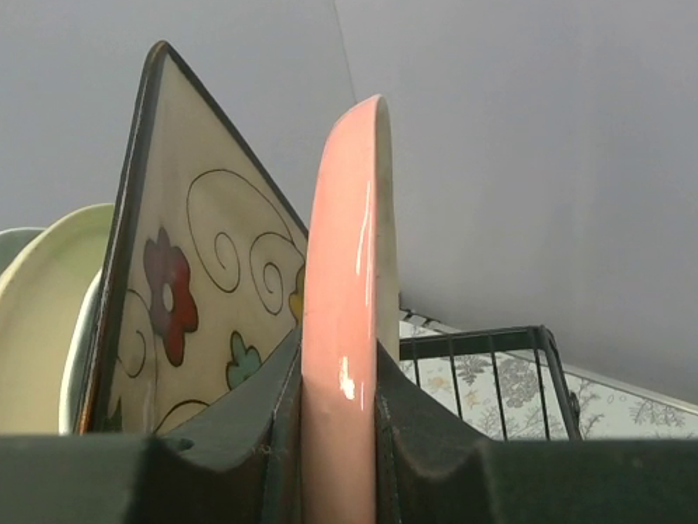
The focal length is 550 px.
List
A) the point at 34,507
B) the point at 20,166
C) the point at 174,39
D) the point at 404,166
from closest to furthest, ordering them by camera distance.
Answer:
1. the point at 34,507
2. the point at 20,166
3. the point at 174,39
4. the point at 404,166

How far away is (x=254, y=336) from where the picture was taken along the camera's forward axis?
209 millimetres

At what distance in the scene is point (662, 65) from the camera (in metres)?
0.40

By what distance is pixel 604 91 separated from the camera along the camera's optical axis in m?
0.44

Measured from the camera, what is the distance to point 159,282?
153 millimetres

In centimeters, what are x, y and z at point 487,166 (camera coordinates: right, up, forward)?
(13.7, 9.5, 55.1)

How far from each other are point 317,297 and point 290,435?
0.112ft

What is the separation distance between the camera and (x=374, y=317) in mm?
109

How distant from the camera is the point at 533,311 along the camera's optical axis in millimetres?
624

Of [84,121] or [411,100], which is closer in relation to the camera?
[84,121]

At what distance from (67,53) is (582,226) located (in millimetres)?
451

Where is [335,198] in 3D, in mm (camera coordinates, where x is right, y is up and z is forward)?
(-3, 14, 123)

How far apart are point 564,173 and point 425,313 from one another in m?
0.30

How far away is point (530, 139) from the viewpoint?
50.4 cm

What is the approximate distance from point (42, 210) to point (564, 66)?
40.9 centimetres

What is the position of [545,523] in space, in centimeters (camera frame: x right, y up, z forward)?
(1.1, -1.5, 3.0)

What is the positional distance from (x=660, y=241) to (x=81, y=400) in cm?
49.5

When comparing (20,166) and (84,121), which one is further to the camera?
(84,121)

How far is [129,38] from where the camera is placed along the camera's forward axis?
0.40m

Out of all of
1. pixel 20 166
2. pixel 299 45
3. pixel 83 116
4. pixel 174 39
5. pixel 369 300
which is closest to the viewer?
pixel 369 300

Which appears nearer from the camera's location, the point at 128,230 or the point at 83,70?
the point at 128,230

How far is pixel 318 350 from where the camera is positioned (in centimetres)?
10.6

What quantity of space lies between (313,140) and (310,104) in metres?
0.04
